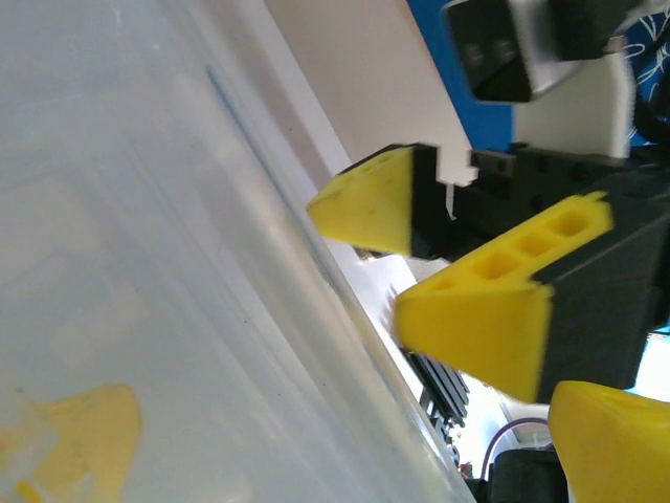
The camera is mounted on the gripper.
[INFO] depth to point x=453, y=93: 532 mm
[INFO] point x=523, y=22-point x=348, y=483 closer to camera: point x=523, y=22
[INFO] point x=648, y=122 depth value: 183 mm
